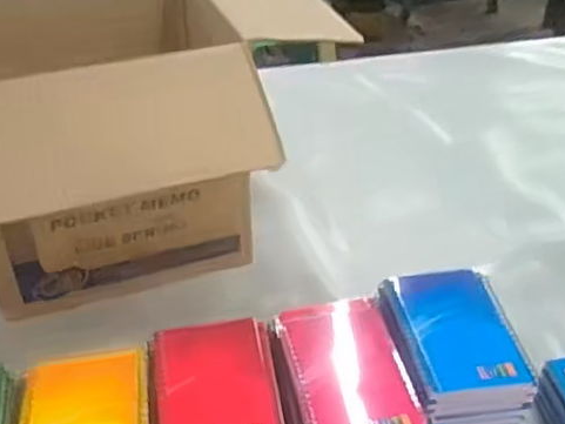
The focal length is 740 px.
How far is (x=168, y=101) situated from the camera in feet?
2.523

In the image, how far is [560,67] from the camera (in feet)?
5.013

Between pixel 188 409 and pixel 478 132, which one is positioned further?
pixel 478 132

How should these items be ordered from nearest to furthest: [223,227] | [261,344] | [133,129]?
1. [261,344]
2. [133,129]
3. [223,227]

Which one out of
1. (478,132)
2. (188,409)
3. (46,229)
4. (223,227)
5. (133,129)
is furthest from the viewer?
(478,132)

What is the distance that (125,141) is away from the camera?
0.739 m

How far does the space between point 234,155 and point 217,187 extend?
0.165 meters

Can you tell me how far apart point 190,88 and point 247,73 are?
60 millimetres

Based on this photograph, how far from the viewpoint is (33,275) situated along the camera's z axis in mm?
858

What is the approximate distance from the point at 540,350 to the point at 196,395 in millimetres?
461

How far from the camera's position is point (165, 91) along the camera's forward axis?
77.5cm

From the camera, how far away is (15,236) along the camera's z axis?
823 millimetres

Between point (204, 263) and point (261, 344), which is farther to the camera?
point (204, 263)

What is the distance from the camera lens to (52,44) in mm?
1022

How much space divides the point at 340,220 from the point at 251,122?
0.350m

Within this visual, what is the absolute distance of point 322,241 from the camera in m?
1.009

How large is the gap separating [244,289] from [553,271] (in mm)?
395

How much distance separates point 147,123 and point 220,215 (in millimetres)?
187

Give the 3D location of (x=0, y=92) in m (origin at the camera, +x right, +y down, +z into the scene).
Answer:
(-0.274, -0.116, 0.743)

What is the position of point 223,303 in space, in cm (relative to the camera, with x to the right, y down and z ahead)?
(-7.5, 11.8, 95.1)

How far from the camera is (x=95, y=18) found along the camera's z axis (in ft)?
3.379

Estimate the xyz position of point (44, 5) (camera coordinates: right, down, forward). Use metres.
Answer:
(-0.309, -0.266, 0.996)

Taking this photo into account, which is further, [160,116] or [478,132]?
[478,132]
